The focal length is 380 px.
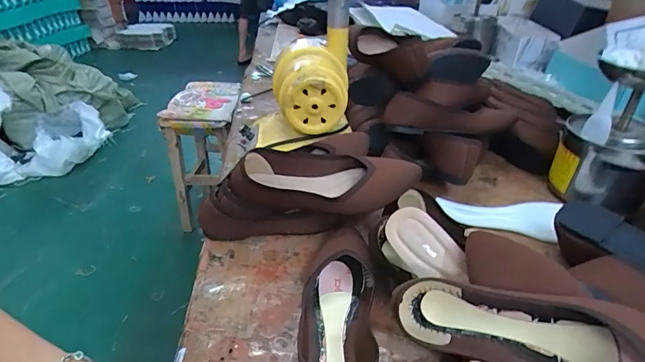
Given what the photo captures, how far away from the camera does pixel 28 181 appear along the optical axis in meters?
1.96

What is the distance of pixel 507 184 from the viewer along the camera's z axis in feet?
2.17

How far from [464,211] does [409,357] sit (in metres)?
0.26

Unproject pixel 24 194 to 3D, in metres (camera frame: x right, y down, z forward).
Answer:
(-1.462, 0.066, 1.883)

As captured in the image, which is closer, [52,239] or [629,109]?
[629,109]

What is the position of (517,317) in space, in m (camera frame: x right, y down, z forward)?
(0.165, 0.115, 0.324)

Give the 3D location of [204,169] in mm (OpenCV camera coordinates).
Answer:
(-552, -54, 1803)

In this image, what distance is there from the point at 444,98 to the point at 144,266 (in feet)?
4.27

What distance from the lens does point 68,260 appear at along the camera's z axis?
1.52 m

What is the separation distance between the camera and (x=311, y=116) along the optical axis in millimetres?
586

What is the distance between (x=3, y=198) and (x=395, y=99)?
2.07 m

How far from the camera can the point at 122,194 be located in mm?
1896

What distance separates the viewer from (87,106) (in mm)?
2273

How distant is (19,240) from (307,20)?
1.56 meters

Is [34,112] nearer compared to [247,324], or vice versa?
[247,324]

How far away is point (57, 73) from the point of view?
2.36m

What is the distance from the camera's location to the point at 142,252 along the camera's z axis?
1543 mm

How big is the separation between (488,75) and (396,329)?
28.39 inches

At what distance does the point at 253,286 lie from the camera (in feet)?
1.54

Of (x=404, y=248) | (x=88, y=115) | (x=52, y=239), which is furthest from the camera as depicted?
(x=88, y=115)

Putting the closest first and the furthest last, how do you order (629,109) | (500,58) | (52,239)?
(629,109) → (500,58) → (52,239)

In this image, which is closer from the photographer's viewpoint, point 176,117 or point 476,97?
point 476,97

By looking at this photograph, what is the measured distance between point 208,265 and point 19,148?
229.7cm
